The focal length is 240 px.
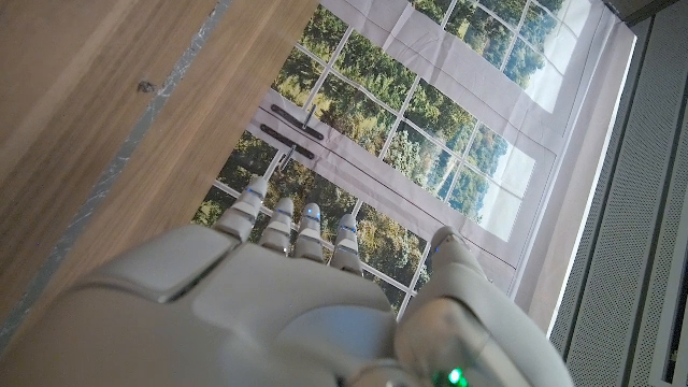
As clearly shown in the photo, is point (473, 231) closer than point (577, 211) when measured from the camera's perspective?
Yes

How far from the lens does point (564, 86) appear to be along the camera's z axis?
2.300ft

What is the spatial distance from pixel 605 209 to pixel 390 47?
4.591 feet

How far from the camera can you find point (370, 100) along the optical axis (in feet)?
1.842

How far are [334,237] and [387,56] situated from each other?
0.422 meters

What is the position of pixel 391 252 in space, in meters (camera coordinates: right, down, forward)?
(0.100, 0.106, 0.549)

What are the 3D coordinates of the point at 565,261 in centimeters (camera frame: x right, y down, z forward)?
(58.8, 14.9, 64.6)

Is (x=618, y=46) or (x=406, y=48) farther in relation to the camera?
(x=618, y=46)

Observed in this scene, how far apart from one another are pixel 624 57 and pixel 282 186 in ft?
3.671

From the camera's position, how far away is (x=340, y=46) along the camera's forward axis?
21.88 inches

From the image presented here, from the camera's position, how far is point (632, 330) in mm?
955

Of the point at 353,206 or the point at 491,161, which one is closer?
the point at 353,206

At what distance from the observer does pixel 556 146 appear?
0.677 m

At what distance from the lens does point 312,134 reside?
0.520 m

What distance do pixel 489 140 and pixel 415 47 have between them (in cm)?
29.3

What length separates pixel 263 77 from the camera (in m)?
0.448

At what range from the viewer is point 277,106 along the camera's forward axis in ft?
1.667

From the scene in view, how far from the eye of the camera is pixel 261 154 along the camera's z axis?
494 mm

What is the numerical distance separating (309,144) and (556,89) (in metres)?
0.734

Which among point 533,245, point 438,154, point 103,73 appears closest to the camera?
point 103,73

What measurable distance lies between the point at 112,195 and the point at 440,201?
57.7 centimetres

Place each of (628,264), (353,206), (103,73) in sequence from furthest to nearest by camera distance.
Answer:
1. (628,264)
2. (353,206)
3. (103,73)

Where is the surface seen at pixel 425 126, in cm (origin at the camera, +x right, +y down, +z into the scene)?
(18.9, -17.3, 59.0)
